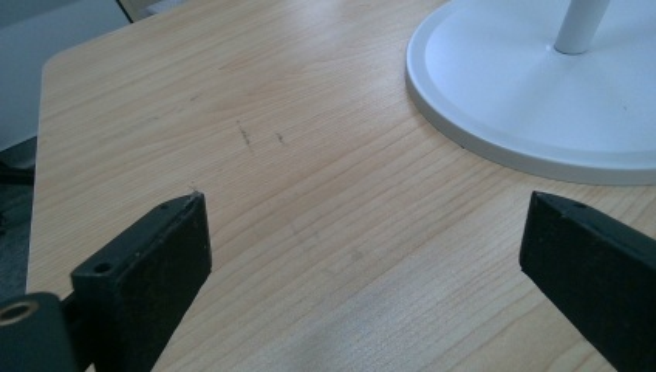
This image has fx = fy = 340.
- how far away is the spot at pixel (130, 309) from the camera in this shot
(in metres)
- approximately 0.062 metres
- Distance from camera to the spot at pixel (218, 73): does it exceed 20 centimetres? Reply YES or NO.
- YES
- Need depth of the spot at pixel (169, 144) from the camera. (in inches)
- approximately 9.7 inches
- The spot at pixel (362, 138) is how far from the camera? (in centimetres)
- approximately 21.6 centimetres
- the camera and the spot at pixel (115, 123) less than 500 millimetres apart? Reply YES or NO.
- YES
